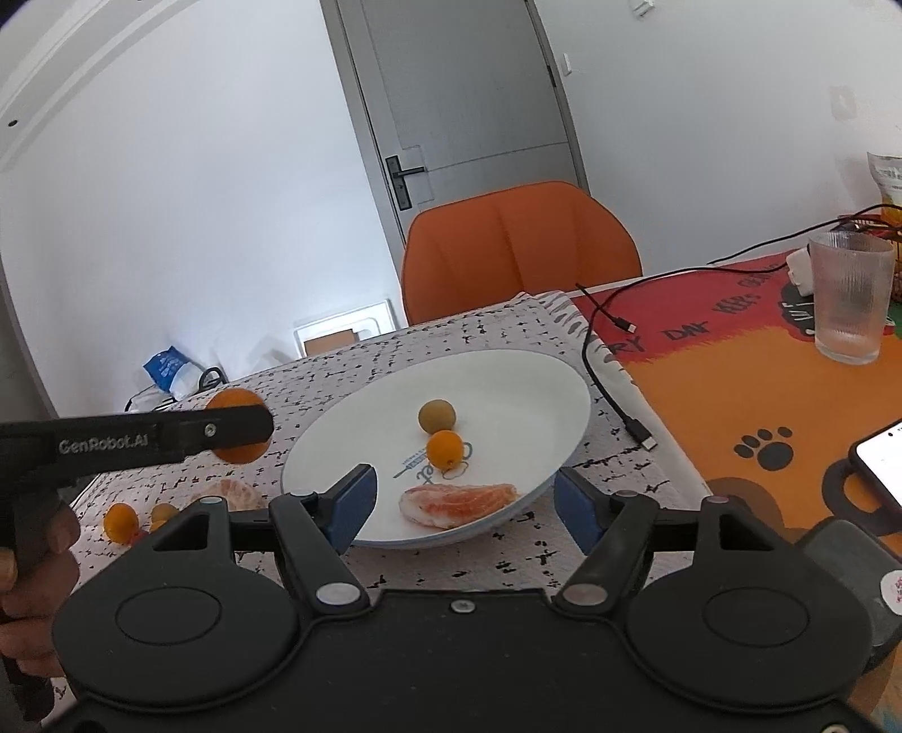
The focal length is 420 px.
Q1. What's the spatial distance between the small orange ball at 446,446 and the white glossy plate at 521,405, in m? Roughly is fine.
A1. Best guess: 0.07 metres.

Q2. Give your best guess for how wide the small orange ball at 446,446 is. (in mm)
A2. Something like 24 millimetres.

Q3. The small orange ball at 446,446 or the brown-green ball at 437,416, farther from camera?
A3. Looks like the brown-green ball.

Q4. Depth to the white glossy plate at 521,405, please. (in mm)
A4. Roughly 298 millimetres.

